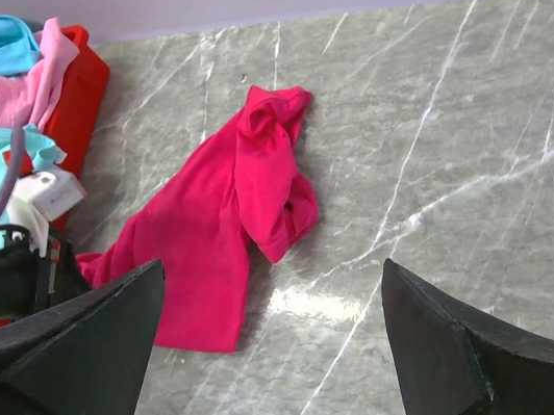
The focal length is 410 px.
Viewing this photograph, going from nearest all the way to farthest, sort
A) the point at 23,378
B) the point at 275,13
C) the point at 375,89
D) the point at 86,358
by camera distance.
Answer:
the point at 23,378
the point at 86,358
the point at 375,89
the point at 275,13

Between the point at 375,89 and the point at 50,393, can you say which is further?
the point at 375,89

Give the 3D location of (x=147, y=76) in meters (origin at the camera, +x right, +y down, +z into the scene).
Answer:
(-0.193, -0.195, 0.617)

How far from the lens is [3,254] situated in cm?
34.9

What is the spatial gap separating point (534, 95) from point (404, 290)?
38.0 centimetres

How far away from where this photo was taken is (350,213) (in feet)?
1.40

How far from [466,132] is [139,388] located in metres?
0.39

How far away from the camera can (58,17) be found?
656 millimetres

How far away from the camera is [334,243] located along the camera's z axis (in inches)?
16.59

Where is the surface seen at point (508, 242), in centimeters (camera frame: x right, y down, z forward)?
(20.9, 3.2, 36.2)

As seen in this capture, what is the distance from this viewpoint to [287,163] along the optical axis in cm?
41.7

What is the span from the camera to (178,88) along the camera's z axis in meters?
0.58

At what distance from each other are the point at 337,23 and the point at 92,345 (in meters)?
0.52

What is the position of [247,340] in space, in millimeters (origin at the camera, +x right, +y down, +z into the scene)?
(-31, 138, 419)

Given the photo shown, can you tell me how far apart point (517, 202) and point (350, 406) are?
24.1cm

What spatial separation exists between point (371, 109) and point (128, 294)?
39.8cm

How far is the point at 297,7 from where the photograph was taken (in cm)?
53.8

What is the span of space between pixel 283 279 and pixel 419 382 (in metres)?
0.33

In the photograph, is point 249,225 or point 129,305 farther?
point 249,225

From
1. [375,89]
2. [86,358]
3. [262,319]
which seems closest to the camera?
[86,358]

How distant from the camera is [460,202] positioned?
389 millimetres

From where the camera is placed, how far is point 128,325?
116mm

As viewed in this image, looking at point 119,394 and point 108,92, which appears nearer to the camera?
point 119,394
